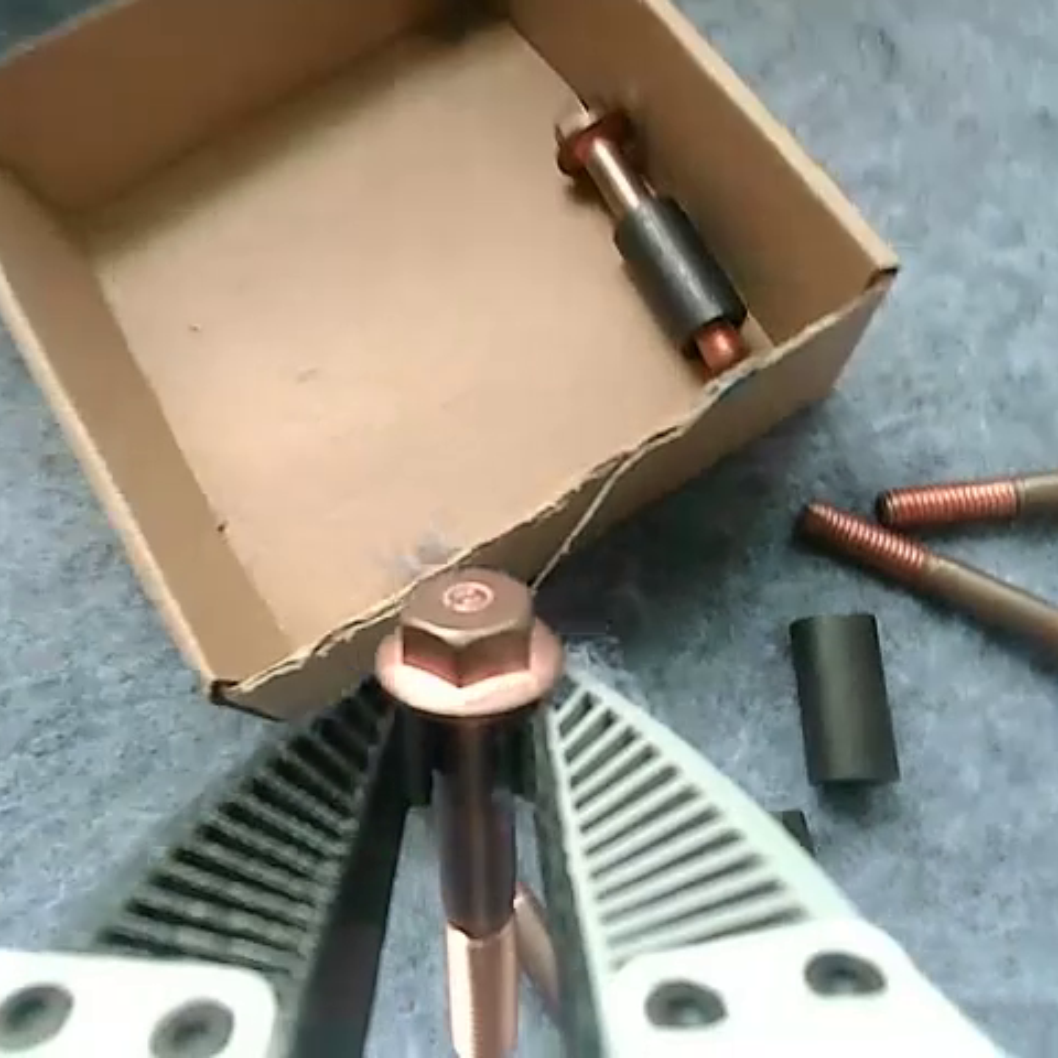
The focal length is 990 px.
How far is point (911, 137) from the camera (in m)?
0.254
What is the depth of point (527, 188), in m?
0.259
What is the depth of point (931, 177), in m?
0.251
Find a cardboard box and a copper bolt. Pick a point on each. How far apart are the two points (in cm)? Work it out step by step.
Cardboard box: at (126, 463), depth ≈ 20.0 cm
Copper bolt: at (468, 644), depth ≈ 10.8 cm
Difference in the image plane ≈ 7.6 cm
Depth difference = 20.0 - 10.8 = 9.2 cm
Total distance = √(difference in the image plane² + depth difference²) = √(7.6² + 9.2²) = 11.9 cm
